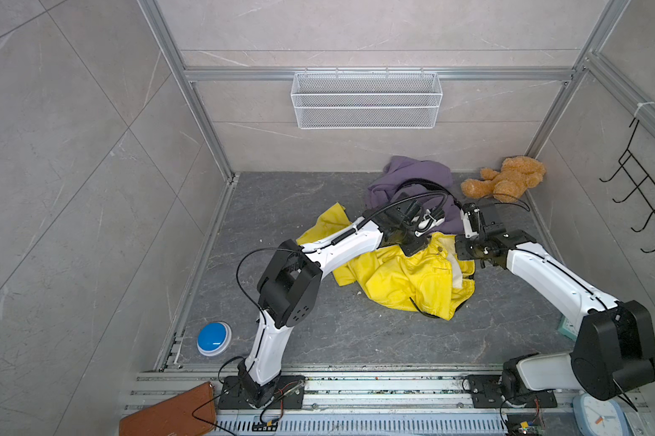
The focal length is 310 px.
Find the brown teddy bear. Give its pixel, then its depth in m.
(517, 175), 1.109 m
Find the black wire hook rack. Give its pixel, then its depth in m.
(631, 168), 0.775 m
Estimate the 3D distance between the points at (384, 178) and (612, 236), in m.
0.711
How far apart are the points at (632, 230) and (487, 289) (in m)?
0.386
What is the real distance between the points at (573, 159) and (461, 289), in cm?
56.4
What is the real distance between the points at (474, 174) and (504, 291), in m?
0.487
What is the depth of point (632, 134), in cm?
75.8
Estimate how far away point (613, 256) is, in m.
0.821
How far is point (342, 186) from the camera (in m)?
1.190
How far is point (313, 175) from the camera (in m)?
1.229
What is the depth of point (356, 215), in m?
1.102
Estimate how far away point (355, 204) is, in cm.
113.7
